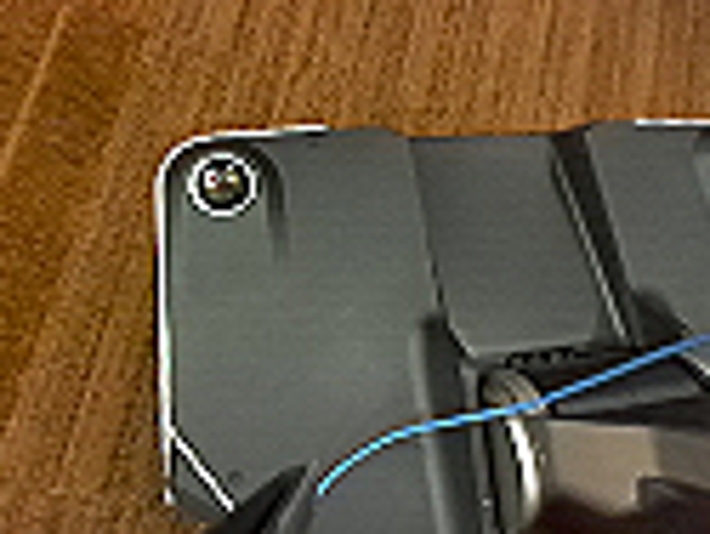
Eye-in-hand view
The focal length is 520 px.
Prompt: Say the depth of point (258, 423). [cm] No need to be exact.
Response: about 40 cm

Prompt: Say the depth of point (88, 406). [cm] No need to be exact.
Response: about 66 cm

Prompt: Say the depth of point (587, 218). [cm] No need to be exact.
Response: about 51 cm

